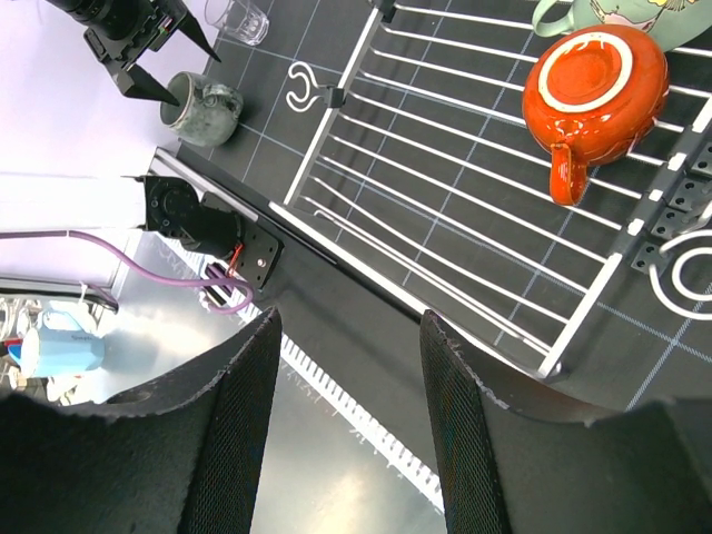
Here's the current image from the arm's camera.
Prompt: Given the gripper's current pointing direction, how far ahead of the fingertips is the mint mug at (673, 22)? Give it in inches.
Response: ~7.9in

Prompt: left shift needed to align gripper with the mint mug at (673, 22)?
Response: no

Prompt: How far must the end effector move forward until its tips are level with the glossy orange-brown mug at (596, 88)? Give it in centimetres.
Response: ~15.9cm

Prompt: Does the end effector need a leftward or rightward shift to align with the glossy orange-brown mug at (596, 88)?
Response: right

